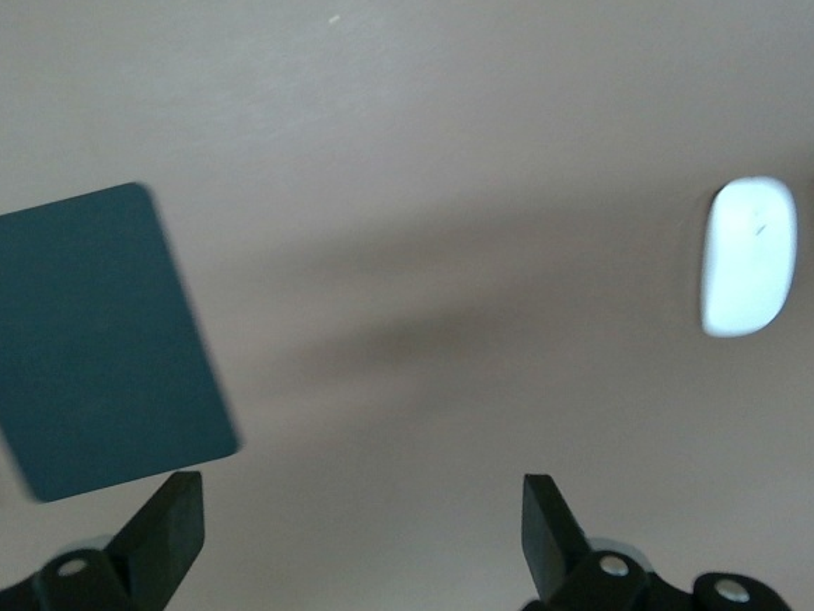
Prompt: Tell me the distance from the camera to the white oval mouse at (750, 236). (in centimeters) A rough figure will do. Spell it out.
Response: thirty-seven centimetres

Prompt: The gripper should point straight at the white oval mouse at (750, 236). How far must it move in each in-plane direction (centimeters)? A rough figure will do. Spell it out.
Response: right twenty-five centimetres / up seven centimetres

